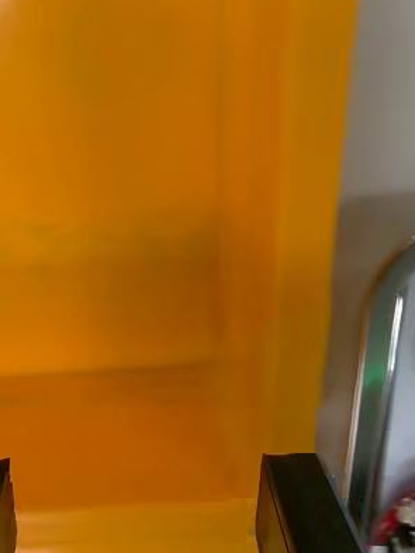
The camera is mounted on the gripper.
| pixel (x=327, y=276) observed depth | 15.3 centimeters. |
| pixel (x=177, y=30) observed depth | 17.7 centimeters. |
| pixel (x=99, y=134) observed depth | 19.1 centimeters. |
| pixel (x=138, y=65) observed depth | 18.1 centimeters. |
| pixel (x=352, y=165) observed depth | 21.2 centimeters. |
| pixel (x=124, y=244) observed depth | 21.3 centimeters. |
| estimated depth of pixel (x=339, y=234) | 22.6 centimeters. |
